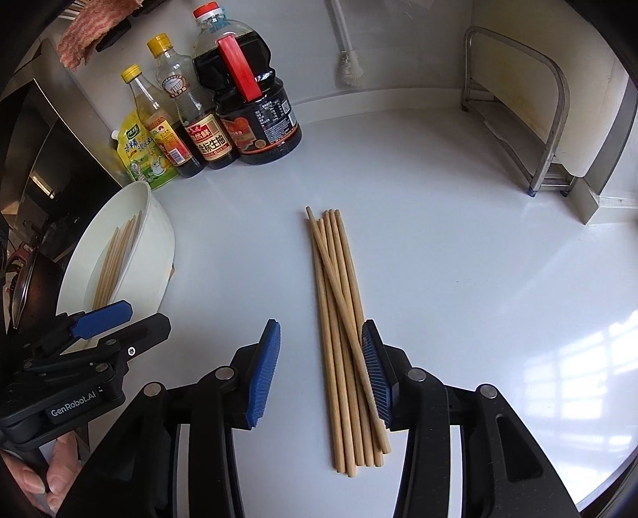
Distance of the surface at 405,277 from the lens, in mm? 203 mm.
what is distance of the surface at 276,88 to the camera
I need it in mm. 249 mm.
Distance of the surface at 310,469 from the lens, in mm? 146 mm.
